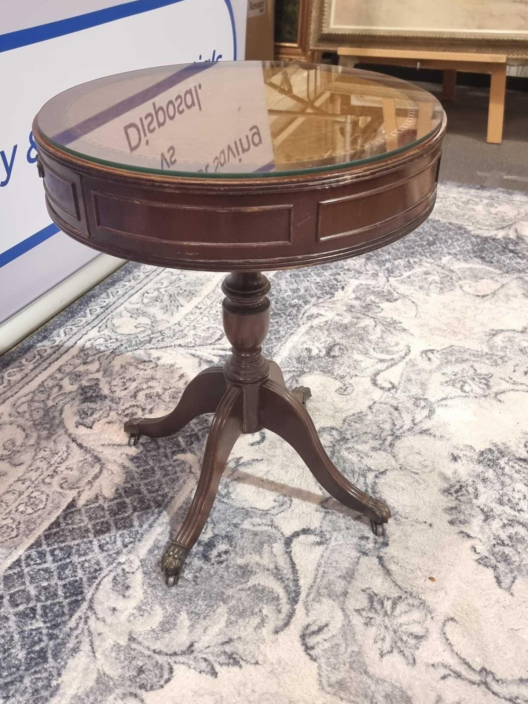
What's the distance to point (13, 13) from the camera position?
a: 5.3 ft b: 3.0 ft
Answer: a
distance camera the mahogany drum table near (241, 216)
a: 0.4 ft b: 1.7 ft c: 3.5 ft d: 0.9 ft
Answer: c
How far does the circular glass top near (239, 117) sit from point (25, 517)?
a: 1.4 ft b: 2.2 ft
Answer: b
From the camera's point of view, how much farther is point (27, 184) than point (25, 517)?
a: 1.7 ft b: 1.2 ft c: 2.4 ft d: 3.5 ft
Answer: b
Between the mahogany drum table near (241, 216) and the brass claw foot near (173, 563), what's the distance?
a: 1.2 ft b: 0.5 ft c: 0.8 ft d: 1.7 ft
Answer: d
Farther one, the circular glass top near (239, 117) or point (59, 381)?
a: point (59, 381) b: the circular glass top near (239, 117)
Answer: a
